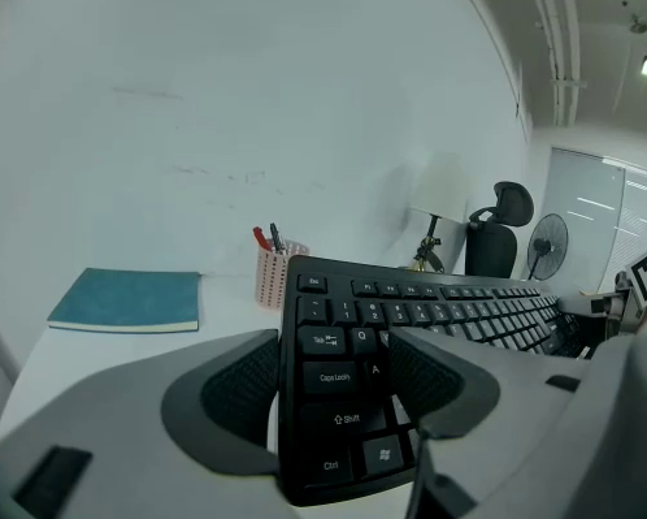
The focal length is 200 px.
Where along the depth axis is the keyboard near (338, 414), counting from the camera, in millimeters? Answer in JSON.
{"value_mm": 96}
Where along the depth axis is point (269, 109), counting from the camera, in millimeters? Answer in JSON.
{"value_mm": 289}
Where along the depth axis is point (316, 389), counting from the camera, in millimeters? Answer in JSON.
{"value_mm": 99}
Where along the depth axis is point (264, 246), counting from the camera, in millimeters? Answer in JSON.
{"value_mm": 309}
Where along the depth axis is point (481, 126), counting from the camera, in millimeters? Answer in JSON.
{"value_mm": 668}
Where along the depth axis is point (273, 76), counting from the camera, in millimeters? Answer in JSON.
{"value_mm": 262}
